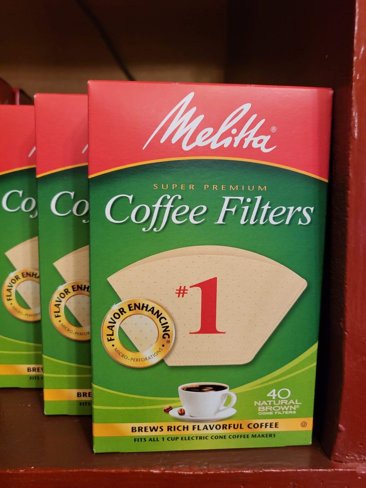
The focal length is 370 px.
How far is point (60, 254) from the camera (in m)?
0.16
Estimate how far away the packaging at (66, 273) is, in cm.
16.7
